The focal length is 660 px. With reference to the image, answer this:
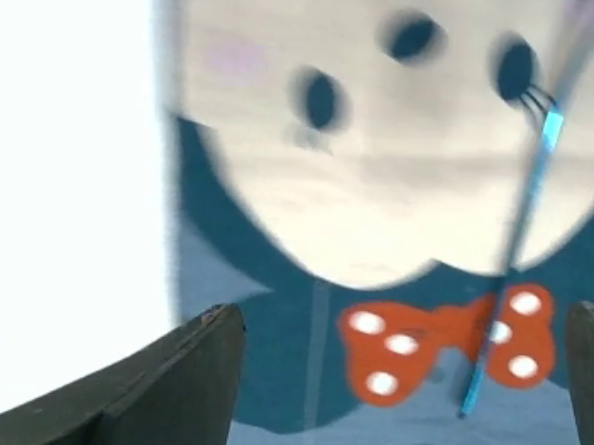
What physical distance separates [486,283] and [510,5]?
93 millimetres

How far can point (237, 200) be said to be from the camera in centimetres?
21.2

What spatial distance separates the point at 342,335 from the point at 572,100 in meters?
0.113

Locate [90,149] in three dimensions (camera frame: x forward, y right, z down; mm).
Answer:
(209, -61, -22)

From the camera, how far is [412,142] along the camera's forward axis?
0.195 m

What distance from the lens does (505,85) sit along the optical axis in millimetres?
182

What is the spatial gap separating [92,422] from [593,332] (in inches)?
3.45

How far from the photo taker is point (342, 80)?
0.188 m

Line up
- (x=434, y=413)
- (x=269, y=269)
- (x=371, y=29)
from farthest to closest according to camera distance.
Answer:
(x=434, y=413) → (x=269, y=269) → (x=371, y=29)

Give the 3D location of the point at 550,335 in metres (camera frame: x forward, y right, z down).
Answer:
(0.229, 0.092, 0.041)

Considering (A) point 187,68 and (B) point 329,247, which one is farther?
(B) point 329,247

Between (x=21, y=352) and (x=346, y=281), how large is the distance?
0.125 m

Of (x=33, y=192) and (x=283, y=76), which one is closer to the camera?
(x=283, y=76)

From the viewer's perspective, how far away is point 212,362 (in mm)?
131

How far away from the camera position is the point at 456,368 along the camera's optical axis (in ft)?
0.791

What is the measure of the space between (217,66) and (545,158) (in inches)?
3.92

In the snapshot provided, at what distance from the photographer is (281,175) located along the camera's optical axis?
20.6 cm

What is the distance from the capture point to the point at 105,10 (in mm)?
187

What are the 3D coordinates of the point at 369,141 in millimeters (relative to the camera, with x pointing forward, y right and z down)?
(196, 22, -24)

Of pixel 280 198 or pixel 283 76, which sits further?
pixel 280 198

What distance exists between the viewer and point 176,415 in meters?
0.112

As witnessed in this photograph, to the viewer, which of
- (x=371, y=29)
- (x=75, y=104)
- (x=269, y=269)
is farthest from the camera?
(x=269, y=269)

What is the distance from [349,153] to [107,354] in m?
0.122
